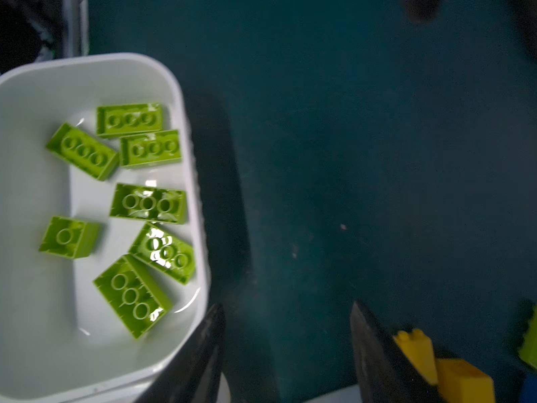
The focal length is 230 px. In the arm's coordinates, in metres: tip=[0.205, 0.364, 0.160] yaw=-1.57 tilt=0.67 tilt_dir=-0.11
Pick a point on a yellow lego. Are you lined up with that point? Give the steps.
Yellow lego: at (466, 385)
Where the gripper would land if it went straight down: (268, 269)
Offset right in the image ≈ 0.184 m
Offset up in the image ≈ -0.096 m
Image right, in the arm's axes = (cos(yaw), sin(yaw)) = (cos(-1.57), sin(-1.57)) = (0.001, -1.000)
Image up, in the arm's axes = (-sin(yaw), cos(yaw)) = (1.000, 0.001)
Move = offset right * image right + offset up * image up = 0.184 * (0.001, -1.000) + (-0.096) * (1.000, 0.001) = (-0.096, -0.184) m
Goal = tip + move = (0.205, 0.364) + (-0.096, -0.184) = (0.109, 0.180) m
Length of the move = sqrt((-0.096)^2 + (-0.184)^2) = 0.208 m
Lined up (within 0.02 m)? 0.208 >= 0.02, so no
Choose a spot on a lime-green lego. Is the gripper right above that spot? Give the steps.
Lime-green lego: at (137, 300)
Where the gripper would land if it went straight down: (268, 269)
Offset right in the image ≈ -0.119 m
Offset up in the image ≈ -0.021 m
Image right, in the arm's axes = (cos(yaw), sin(yaw)) = (cos(-1.57), sin(-1.57)) = (0.001, -1.000)
Image up, in the arm's axes = (-sin(yaw), cos(yaw)) = (1.000, 0.001)
Move = offset right * image right + offset up * image up = -0.119 * (0.001, -1.000) + (-0.021) * (1.000, 0.001) = (-0.021, 0.119) m
Goal = tip + move = (0.205, 0.364) + (-0.021, 0.119) = (0.184, 0.483) m
Length of the move = sqrt((-0.021)^2 + 0.119^2) = 0.121 m
Lined up (within 0.02 m)? 0.121 >= 0.02, so no
